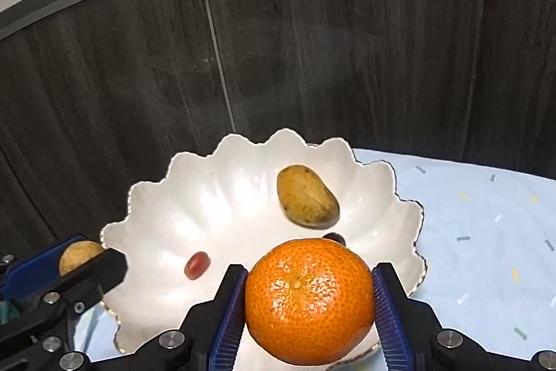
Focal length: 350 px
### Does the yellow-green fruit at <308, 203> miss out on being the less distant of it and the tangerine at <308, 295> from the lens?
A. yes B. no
A

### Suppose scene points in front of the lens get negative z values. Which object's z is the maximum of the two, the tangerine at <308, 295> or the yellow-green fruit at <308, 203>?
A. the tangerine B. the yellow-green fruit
A

